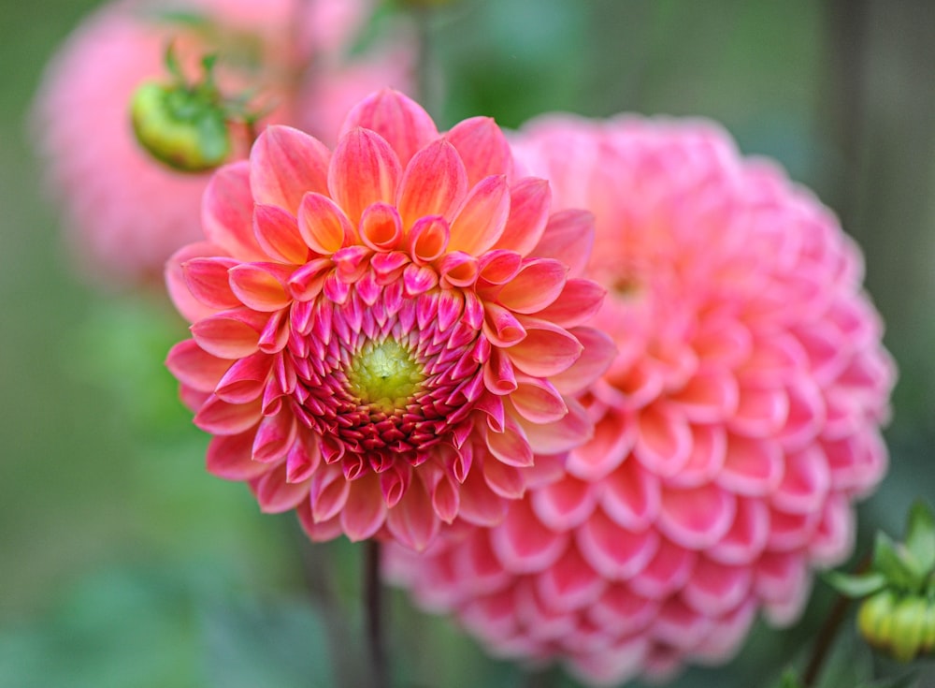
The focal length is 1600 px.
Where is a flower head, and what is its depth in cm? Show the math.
Position in the image: (384, 323)
Edges: (291, 128), (474, 521)
Apparent span = √((474 − 291)² + (521 − 128)²) = 434 px
Actual span ≈ 8.6 cm
Depth = focal length × actual span / apparent span = 1600 × 8.6 / 434 = 31.7 cm
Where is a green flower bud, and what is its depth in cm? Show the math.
Position in the image: (180, 126)
Edges: (133, 96), (226, 156)
Apparent span = √((226 − 133)² + (156 − 96)²) = 111 px
Actual span ≈ 2.6 cm
Depth = focal length × actual span / apparent span = 1600 × 2.6 / 111 = 37.5 cm
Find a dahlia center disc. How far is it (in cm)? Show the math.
Position in the image: (384, 375)
Edges: (348, 366), (421, 386)
Apparent span = √((421 − 348)² + (386 − 366)²) = 76 px
Actual span ≈ 1.5 cm
Depth = focal length × actual span / apparent span = 1600 × 1.5 / 76 = 31.6 cm
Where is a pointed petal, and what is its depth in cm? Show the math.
Position in the image: (231, 212)
Edges: (224, 166), (238, 258)
Apparent span = √((238 − 224)² + (258 − 166)²) = 93 px
Actual span ≈ 1.9 cm
Depth = focal length × actual span / apparent span = 1600 × 1.9 / 93 = 32.7 cm
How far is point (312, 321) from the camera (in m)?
0.32
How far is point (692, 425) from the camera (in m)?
0.43
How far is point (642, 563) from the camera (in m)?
0.41
